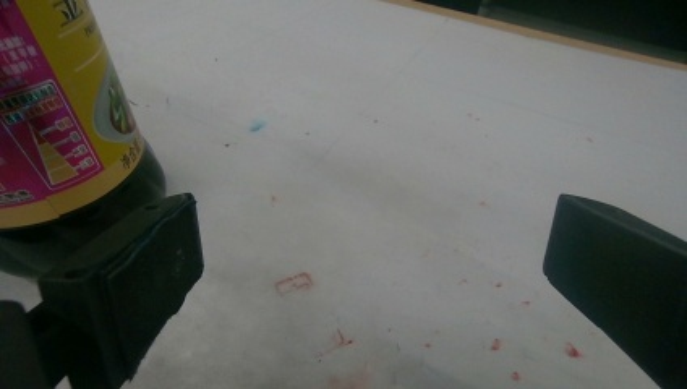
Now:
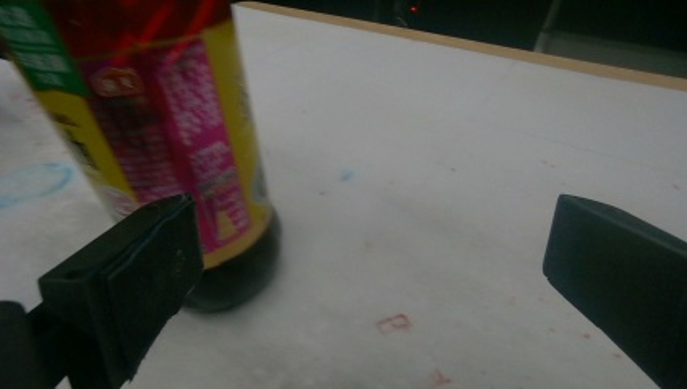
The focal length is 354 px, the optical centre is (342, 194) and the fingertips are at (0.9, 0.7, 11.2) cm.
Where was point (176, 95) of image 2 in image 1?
out of view
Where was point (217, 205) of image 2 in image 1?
[36, 133]
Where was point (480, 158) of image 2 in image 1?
[405, 110]
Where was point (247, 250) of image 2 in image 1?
[98, 200]
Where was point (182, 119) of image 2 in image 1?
out of view
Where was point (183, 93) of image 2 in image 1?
out of view
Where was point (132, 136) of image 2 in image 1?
out of view
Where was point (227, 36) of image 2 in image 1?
out of view
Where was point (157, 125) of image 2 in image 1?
out of view
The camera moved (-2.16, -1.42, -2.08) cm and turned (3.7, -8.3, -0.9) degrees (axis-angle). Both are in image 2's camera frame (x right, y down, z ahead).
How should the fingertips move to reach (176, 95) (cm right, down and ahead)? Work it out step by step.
Same point in image 1: out of view, so can't triangulate
Depth by eye ≈ 9.6 cm
Right of the camera = (x - centre x) * depth / focal length = (176 - 342) * 9.6 / 354 = -4.5 cm
Down from the camera = (y - centre y) * depth / focal length = (95 - 194) * 9.6 / 354 = -2.7 cm
From the fingertips = (right, down, depth) - fingertips = (-4.5, -2.7, 9.6) - (0.9, 0.7, 11.2) = (-5.4, -3.4, -1.6) cm
Would closing now pinch that exact spot? no
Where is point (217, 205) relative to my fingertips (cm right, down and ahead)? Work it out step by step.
Same point in image 1: (36, 133)
Lens distortion: small
With the camera's turn undone = (36, 133) rotated by (-3.7, 8.3, 0.9) degrees = (119, 157)
Disparity in x = 119 - 217 = -98 px
Pixels from centre = 119 - 342 = -223 px
Depth = (focal length * move right - pixels from centre * move ahead) / disparity = (354 * (-2.16) - (-223) * (-2.08)) / (-98) = (-764.64 - 463.84) / (-98) = -1228.48 / (-98) = 12.5 cm
Right of the camera = (x - centre x) * depth / focal length = (217 - 342) * 12.5 / 354 = -4.4 cm
Down from the camera = (y - centre y) * depth / focal length = (205 - 194) * 12.5 / 354 = 0.4 cm
From the fingertips = (right, down, depth) - fingertips = (-4.4, 0.4, 12.5) - (0.9, 0.7, 11.2) = (-5.3, -0.3, 1.3) cm
Would closing now pinch that exact spot? no
